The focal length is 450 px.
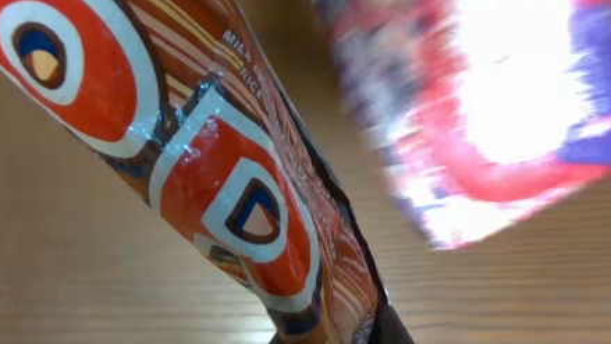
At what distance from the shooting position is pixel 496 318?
253 mm

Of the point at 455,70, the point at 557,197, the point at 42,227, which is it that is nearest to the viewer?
the point at 455,70

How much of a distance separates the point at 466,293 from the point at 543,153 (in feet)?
0.336

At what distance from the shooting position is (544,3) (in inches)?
6.85

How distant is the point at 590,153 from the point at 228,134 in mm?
187

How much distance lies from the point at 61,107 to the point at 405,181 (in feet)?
0.506

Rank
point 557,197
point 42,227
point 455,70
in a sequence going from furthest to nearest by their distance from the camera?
point 42,227 → point 557,197 → point 455,70

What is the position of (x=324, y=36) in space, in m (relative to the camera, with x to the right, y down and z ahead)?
(0.011, -0.070, 0.234)

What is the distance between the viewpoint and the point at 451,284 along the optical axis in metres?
0.249

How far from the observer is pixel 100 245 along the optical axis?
0.785ft

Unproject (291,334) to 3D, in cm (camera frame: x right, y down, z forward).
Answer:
(-0.2, 2.4, 6.6)

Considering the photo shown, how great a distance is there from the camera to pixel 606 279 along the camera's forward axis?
25.3 cm

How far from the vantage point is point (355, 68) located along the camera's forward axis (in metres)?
0.184

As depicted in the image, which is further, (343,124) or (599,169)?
(343,124)

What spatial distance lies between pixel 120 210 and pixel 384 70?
0.152 m

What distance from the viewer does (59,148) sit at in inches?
9.20

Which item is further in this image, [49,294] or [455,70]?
[49,294]

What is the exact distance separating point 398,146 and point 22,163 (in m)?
0.185

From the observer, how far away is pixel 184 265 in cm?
24.2

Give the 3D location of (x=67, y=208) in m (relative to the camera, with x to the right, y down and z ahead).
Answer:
(-0.120, 0.018, 0.237)

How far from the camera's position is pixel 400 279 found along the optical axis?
0.248 metres

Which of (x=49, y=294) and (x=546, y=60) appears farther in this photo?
(x=49, y=294)
